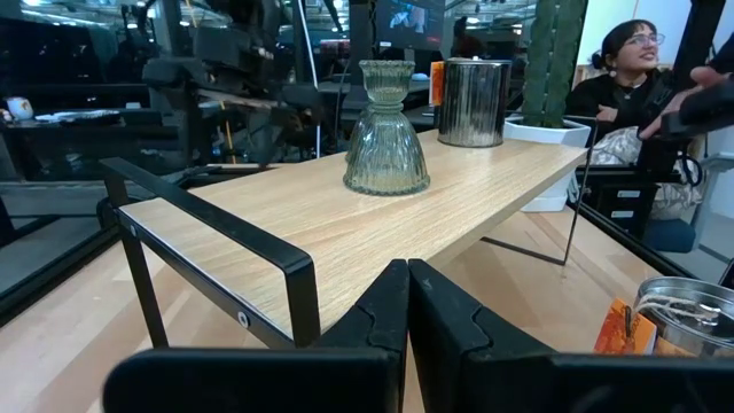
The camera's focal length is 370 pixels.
- Distance of the orange tag at [627, 344] from the gripper fingertips?
- 22.2 cm.
